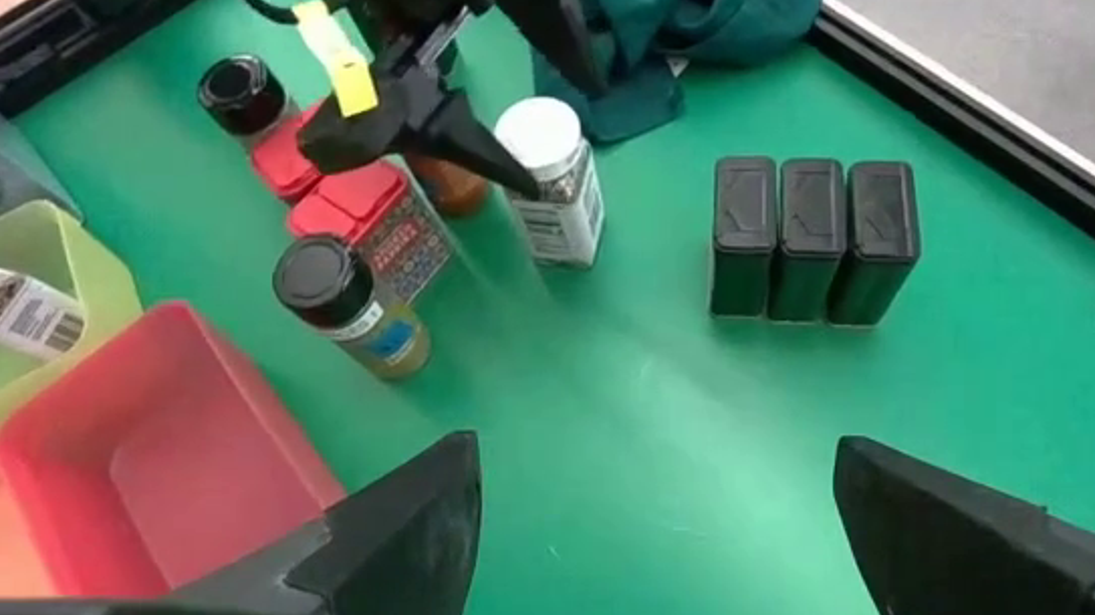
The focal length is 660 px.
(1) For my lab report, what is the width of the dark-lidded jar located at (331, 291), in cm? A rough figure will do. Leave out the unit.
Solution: 4
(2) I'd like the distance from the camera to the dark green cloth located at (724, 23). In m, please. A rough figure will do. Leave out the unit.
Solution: 0.43
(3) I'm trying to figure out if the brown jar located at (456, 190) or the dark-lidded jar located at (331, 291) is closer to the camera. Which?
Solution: dark-lidded jar
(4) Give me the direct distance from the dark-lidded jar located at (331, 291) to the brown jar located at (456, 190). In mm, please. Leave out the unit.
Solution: 138
